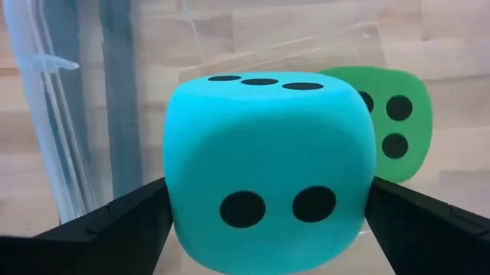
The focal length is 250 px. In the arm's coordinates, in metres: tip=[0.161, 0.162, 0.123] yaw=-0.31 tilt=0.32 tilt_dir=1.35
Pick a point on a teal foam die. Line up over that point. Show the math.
Teal foam die: at (263, 156)
Where the gripper would land: (270, 182)
Offset right in the image ≈ -0.004 m
Offset up in the image ≈ 0.015 m
Image right, in the arm's axes = (cos(yaw), sin(yaw)) = (cos(-0.31), sin(-0.31)) = (0.952, -0.305)
Image up, in the arm's axes = (-sin(yaw), cos(yaw)) = (0.305, 0.952)
Move = offset right × image right + offset up × image up = -0.004 × (0.952, -0.305) + 0.015 × (0.305, 0.952) = (0.001, 0.015) m
Target = tip + move = (0.161, 0.162) + (0.001, 0.015) = (0.162, 0.177) m
Length of the move = √(0.001² + 0.015²) = 0.015 m
Lined up before moving (within 0.02 m)? 0.015 < 0.02, so yes
